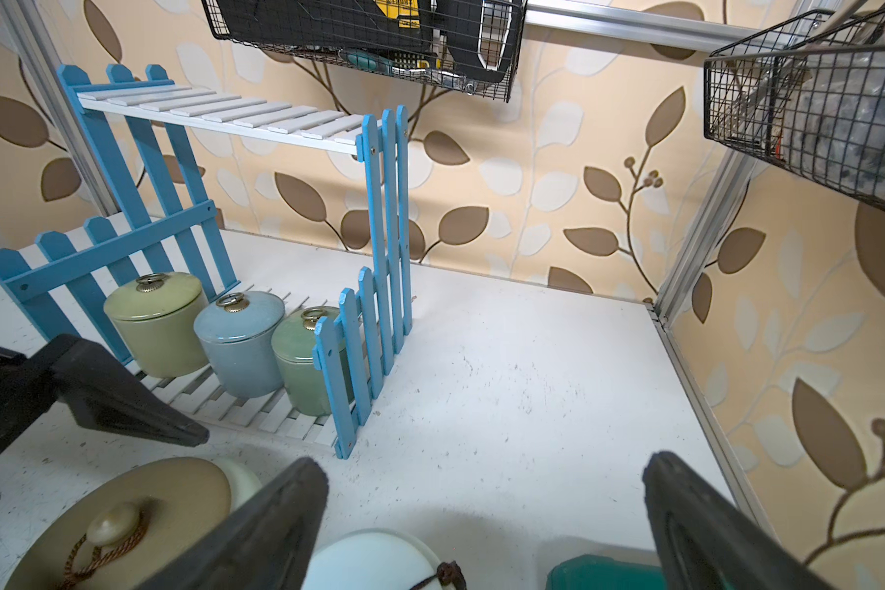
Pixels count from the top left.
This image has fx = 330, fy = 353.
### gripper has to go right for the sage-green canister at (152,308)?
Nope

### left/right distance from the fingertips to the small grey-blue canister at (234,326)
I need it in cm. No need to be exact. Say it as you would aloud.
Left by twenty-five centimetres

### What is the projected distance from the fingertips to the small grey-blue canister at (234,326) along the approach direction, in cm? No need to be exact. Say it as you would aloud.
Twenty-two centimetres

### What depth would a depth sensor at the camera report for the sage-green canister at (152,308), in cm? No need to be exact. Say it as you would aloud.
Thirty-four centimetres

